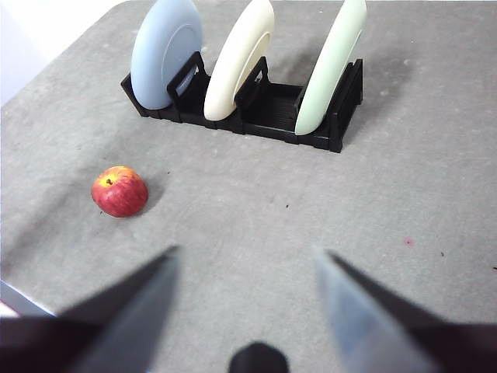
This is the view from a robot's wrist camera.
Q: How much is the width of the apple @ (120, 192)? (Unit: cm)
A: 7.9 centimetres
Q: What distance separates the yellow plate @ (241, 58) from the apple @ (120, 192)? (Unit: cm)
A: 25.0 centimetres
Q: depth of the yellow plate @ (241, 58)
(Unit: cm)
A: 46.0 centimetres
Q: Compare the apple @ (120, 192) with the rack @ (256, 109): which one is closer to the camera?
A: the apple
